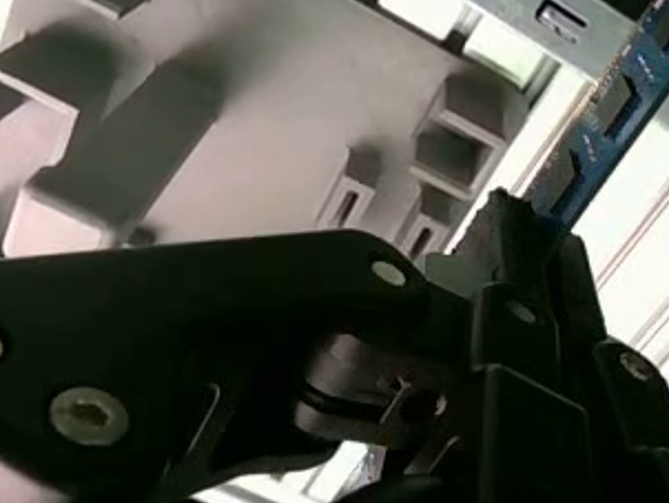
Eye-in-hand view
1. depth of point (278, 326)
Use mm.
Maybe 100 mm.
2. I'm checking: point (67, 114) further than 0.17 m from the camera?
Yes
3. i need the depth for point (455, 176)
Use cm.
35.6 cm, roughly.
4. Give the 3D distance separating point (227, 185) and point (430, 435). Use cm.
Best guess: 31.5 cm.
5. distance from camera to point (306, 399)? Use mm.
Its depth is about 109 mm.
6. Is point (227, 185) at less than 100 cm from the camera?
Yes
